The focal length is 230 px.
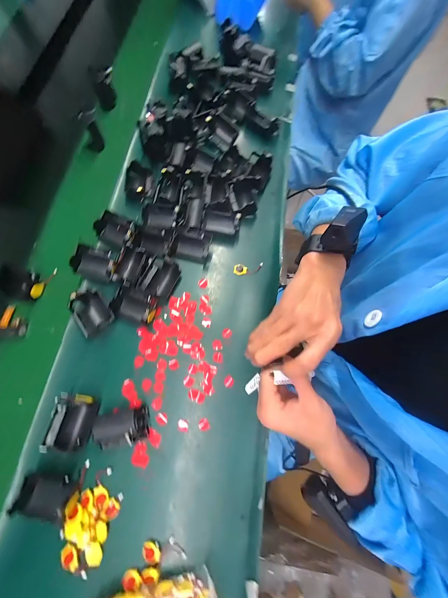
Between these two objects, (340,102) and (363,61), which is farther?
(340,102)

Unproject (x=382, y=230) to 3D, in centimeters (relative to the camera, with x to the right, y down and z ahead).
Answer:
(22.1, -9.5, 32.2)

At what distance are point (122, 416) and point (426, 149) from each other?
511mm

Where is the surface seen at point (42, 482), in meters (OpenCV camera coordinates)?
(-0.244, 0.247, 0.310)

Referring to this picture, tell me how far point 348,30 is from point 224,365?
771 millimetres

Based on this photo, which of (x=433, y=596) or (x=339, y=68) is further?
(x=339, y=68)

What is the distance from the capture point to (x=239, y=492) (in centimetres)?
33.1

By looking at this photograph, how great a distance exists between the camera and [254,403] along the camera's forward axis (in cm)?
37.1

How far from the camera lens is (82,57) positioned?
0.93 m

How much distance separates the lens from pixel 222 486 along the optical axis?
334 millimetres

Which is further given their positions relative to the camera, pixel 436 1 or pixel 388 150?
pixel 436 1

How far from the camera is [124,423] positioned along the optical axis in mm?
321

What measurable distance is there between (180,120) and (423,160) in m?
0.43

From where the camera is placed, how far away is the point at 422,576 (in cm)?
27.3

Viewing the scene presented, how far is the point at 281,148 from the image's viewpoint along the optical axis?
22.50 inches

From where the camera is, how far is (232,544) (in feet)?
1.03

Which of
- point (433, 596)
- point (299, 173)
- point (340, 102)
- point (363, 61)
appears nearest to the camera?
point (433, 596)

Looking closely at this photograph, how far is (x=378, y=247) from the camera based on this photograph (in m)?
0.32

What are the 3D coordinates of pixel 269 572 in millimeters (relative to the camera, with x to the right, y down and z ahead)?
(122, 737, 620)

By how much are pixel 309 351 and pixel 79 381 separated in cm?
35.2

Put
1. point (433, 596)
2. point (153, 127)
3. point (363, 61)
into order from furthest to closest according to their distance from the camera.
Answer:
point (363, 61)
point (153, 127)
point (433, 596)

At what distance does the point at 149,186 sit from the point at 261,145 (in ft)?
0.97

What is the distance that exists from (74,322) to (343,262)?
423 millimetres
